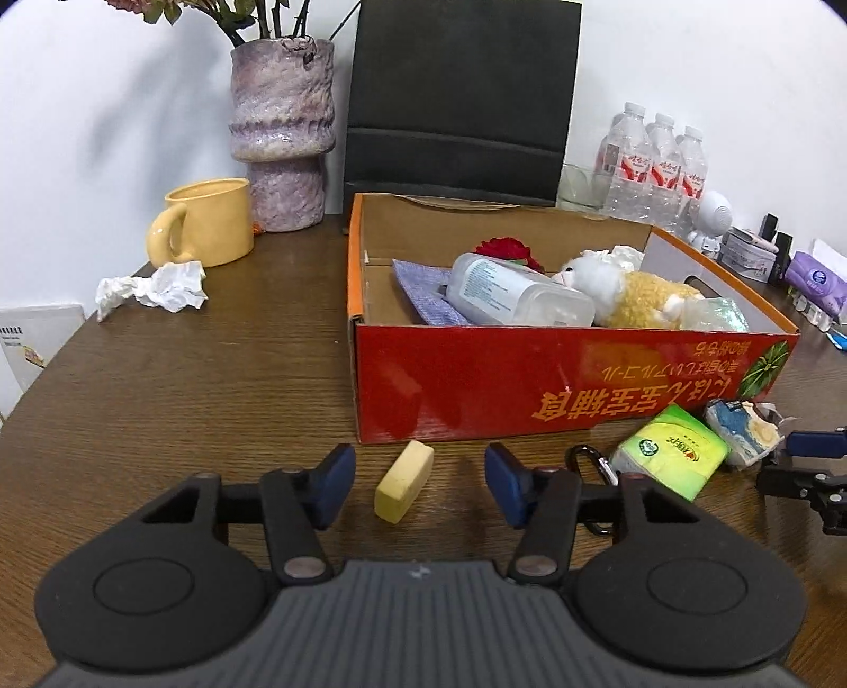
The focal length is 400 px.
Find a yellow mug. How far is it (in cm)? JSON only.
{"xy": [207, 220], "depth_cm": 33.2}
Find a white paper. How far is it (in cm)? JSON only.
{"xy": [174, 287], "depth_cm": 28.9}
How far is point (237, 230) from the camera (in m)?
0.363
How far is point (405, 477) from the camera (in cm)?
15.4
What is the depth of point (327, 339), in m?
0.269
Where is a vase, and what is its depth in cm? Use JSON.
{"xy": [280, 127], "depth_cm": 36.7}
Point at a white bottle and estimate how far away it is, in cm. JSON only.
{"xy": [489, 290], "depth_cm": 23.7}
